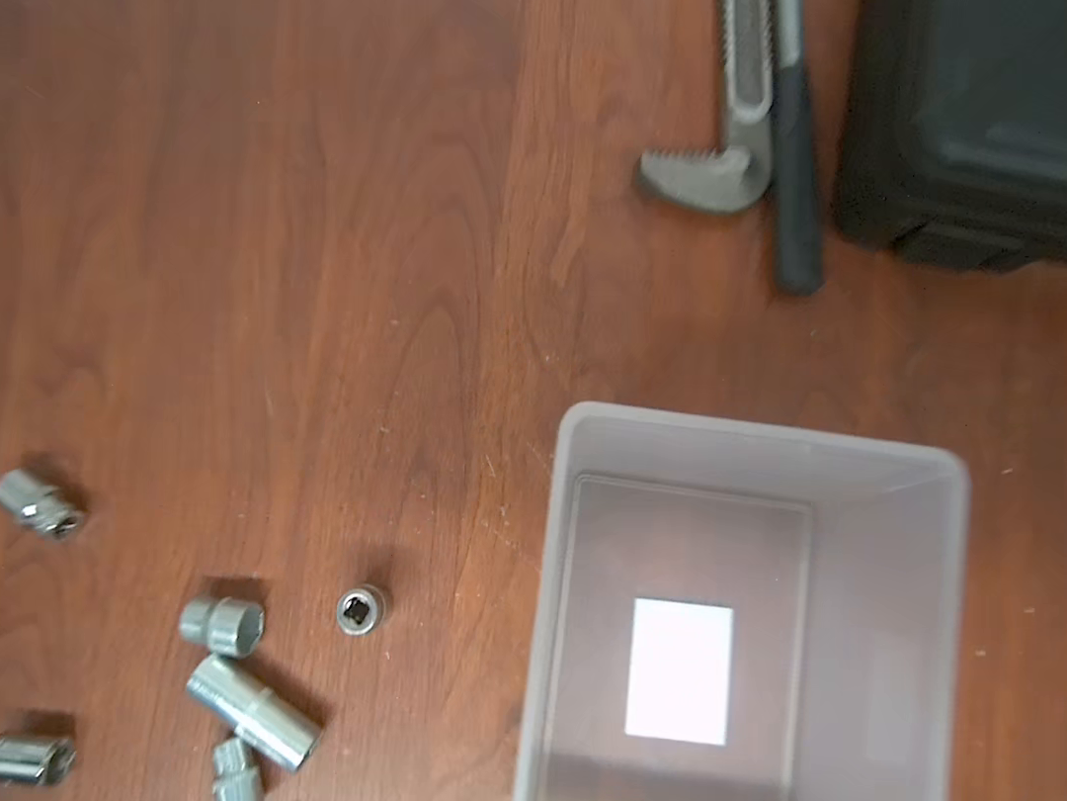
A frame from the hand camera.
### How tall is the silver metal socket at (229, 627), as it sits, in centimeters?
1.8 centimetres

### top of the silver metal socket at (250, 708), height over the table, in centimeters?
1.7 centimetres

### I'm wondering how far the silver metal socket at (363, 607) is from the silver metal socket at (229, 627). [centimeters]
4.7 centimetres

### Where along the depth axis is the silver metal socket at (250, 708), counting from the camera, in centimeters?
23.9 centimetres

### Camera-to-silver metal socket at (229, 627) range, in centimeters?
24.0 centimetres

